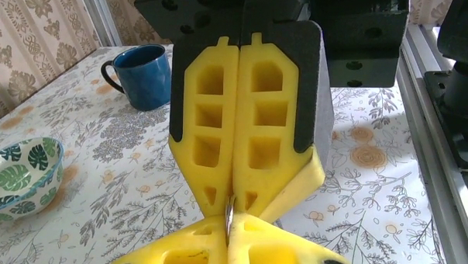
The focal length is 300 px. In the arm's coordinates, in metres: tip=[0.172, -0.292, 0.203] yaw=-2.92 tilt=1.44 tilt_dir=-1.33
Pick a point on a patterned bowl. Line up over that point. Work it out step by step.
Patterned bowl: at (14, 185)
Where the gripper would land: below the image
Error right in the image ≈ -0.311 m
Error up in the image ≈ 0.220 m
Image right, in the arm's axes = (cos(yaw), sin(yaw)) = (cos(-2.92), sin(-2.92)) = (-0.976, -0.220)
Image up, in the arm's axes = (-sin(yaw), cos(yaw)) = (0.220, -0.976)
Move = error right × image right + error up × image up = -0.311 × (-0.976, -0.220) + 0.220 × (0.220, -0.976) = (0.352, -0.146) m
Target = tip + move = (0.172, -0.292) + (0.352, -0.146) = (0.524, -0.438) m
Distance to move = √(0.352² + (-0.146)²) = 0.381 m
Already lined up (within 0.02 m)? 0.381 ≥ 0.02, so no
